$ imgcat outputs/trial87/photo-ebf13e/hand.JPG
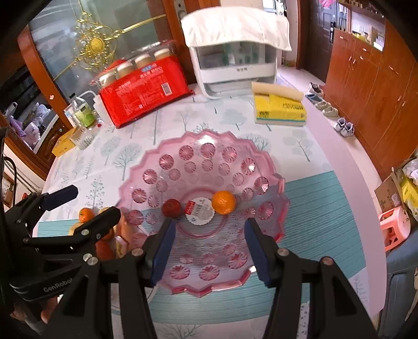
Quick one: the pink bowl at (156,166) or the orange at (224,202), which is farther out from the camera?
The pink bowl

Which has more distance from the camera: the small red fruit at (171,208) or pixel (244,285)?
The small red fruit at (171,208)

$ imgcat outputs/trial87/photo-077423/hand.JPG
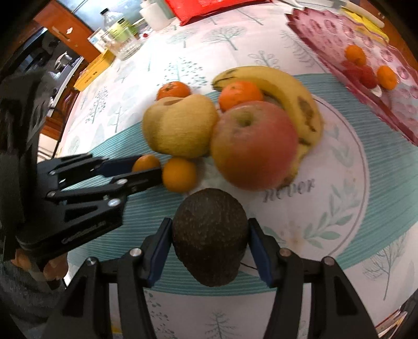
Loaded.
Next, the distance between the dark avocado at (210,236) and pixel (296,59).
25cm

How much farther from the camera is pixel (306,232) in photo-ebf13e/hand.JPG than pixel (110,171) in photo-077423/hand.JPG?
9cm

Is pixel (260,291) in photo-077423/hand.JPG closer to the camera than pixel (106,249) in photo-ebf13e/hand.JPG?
Yes

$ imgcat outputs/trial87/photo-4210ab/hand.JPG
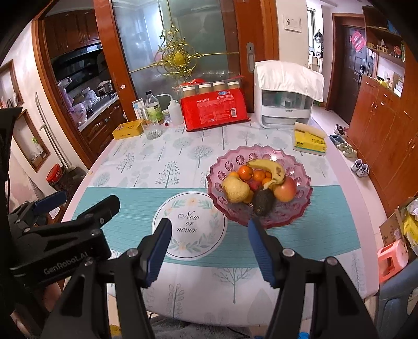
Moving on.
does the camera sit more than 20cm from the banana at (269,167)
Yes

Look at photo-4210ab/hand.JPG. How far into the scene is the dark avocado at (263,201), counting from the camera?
36cm

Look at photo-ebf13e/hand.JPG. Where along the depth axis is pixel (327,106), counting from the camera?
140cm

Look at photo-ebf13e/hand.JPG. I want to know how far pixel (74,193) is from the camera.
15cm

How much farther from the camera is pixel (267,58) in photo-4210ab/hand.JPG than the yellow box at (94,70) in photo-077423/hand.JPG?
21cm

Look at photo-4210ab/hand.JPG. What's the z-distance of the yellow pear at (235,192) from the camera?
36cm

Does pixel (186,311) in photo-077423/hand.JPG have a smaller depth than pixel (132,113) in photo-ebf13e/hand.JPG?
Yes

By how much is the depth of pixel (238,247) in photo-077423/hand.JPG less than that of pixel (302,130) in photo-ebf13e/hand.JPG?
26cm

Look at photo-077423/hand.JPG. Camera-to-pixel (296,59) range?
16cm

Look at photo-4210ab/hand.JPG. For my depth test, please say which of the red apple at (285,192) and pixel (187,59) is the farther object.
Pixel (187,59)

